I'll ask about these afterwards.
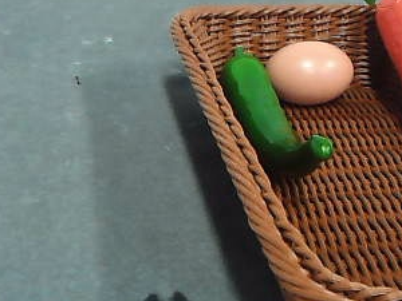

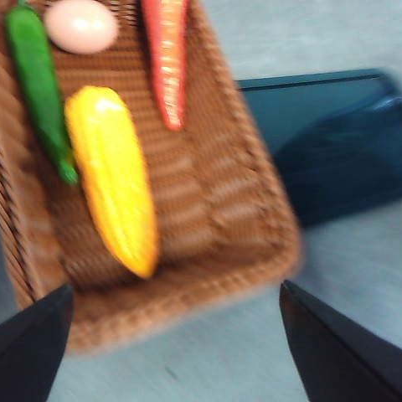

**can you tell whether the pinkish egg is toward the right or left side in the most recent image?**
Left.

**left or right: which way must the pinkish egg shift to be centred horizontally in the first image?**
Left.

